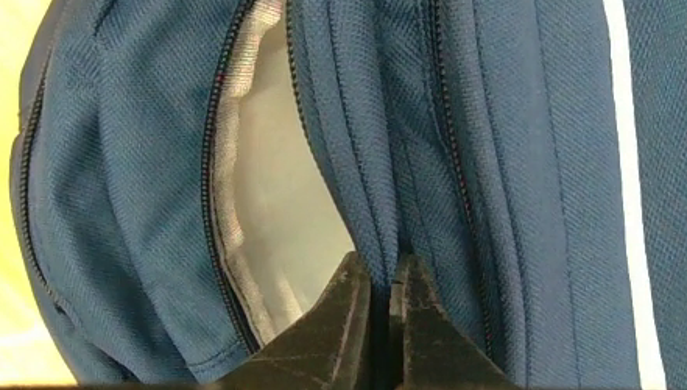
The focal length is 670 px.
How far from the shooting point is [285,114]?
18.8cm

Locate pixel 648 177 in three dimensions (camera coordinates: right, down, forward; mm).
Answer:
(82, -5, 173)

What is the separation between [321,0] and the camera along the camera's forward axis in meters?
0.127

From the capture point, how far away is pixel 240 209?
198 mm

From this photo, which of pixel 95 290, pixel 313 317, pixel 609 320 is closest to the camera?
pixel 313 317

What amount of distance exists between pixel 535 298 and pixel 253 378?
3.39 inches

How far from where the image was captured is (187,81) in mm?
178

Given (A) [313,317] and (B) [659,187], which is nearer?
(A) [313,317]

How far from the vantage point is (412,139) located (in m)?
0.145

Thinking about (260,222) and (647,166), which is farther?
(260,222)

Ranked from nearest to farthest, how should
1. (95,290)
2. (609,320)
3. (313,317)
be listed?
1. (313,317)
2. (609,320)
3. (95,290)

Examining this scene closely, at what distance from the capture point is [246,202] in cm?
19.7

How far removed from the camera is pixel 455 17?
0.129 m

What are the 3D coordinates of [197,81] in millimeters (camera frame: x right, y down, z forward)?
(-38, -29, 179)

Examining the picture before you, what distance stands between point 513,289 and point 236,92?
89 mm

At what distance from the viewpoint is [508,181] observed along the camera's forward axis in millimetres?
139

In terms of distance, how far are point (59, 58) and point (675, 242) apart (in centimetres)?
17.3

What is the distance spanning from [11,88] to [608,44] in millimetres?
221

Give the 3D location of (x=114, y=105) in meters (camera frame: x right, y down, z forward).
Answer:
(-0.058, -0.023, 0.177)

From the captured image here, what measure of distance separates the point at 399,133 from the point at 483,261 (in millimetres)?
33

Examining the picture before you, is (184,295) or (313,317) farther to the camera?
(184,295)

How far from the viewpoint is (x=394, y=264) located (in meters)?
0.129

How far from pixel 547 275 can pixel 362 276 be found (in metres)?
0.051
